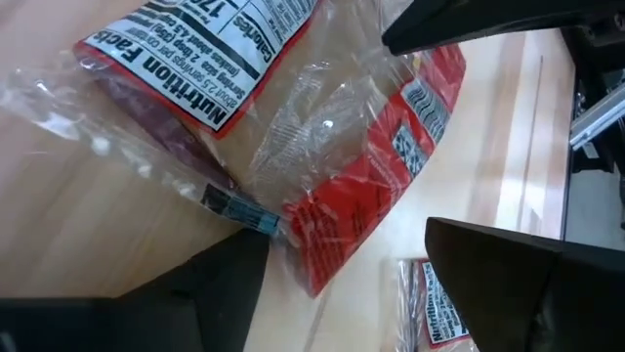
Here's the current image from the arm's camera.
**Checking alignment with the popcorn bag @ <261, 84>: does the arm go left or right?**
Should be left.

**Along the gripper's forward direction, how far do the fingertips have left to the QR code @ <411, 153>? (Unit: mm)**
About 21 millimetres along the axis.

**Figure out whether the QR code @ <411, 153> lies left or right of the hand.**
Right!

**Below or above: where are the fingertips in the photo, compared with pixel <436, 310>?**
In the photo, the fingertips are above pixel <436, 310>.

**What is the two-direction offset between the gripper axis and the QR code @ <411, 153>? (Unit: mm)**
The gripper should go 27 millimetres right and 23 millimetres up.

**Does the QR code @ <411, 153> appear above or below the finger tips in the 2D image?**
The QR code @ <411, 153> appears above the finger tips in the 2D image.

